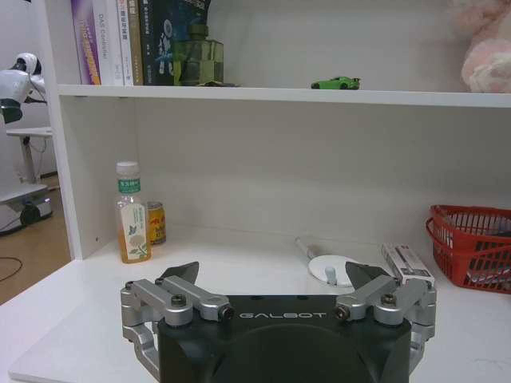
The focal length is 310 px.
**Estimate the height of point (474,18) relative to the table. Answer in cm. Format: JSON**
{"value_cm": 46.9}

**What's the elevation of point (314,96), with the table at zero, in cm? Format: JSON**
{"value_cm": 33.4}

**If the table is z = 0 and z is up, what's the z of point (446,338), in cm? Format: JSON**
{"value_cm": 0.0}

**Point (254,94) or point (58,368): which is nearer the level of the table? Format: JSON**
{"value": "point (58,368)"}

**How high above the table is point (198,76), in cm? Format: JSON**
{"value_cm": 37.0}

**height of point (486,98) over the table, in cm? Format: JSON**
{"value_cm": 33.9}

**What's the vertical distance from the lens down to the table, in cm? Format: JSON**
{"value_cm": 31.7}

